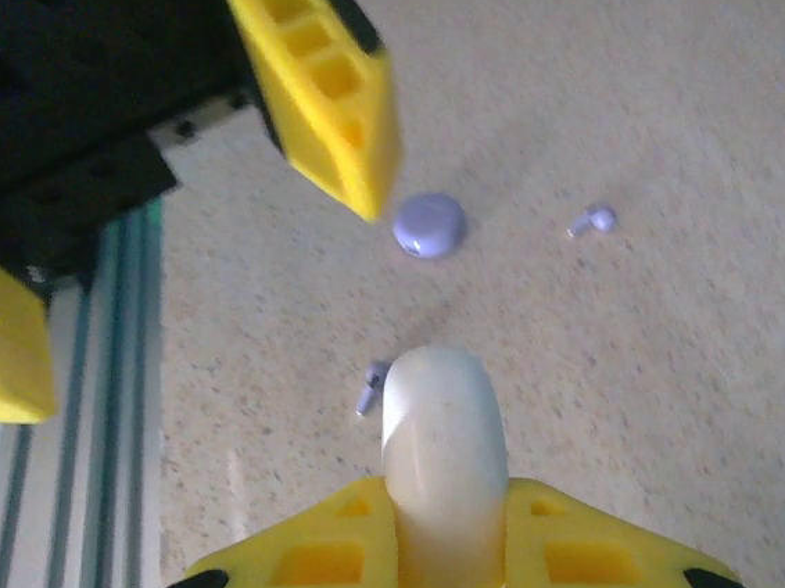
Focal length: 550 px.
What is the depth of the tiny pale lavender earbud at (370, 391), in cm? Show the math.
Physical size ≈ 3.3 cm
Endpoints: (363, 414), (381, 361)
Apparent size = √((381 - 363)² + (414 - 361)²) = 56 px
Distance = focal length × physical size / apparent size = 550 × 3.3 / 56 = 32.4 cm
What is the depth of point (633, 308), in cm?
33.2
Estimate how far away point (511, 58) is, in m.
0.50
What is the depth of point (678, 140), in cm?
41.0
